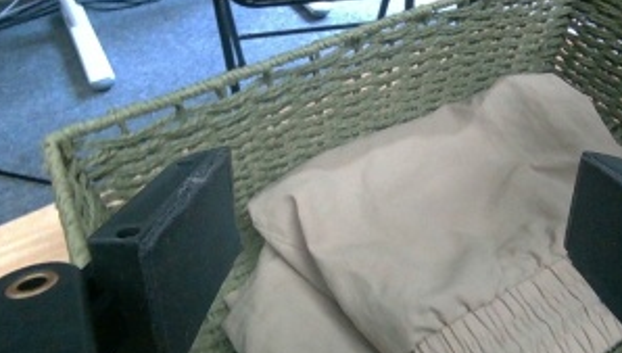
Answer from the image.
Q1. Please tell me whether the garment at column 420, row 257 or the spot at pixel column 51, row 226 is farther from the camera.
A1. spot at pixel column 51, row 226

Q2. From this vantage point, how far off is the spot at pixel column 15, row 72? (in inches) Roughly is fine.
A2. 59

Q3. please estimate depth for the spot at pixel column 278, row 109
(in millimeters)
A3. 264

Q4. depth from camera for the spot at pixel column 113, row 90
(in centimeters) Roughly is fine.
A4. 141

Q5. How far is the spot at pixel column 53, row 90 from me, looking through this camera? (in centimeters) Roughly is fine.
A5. 144

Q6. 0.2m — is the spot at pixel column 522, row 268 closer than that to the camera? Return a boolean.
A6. False

